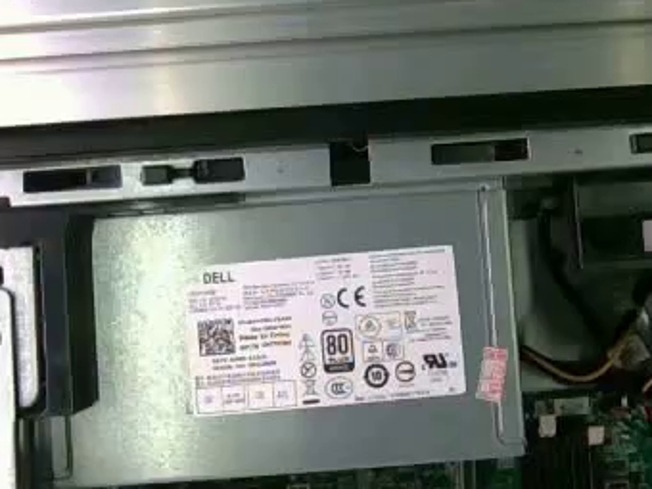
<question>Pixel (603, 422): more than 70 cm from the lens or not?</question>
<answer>no</answer>
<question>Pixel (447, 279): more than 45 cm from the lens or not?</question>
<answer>no</answer>
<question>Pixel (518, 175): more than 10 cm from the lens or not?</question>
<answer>yes</answer>
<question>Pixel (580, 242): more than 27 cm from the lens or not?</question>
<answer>no</answer>
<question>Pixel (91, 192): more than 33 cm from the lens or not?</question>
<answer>no</answer>
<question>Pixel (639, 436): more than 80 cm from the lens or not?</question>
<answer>no</answer>
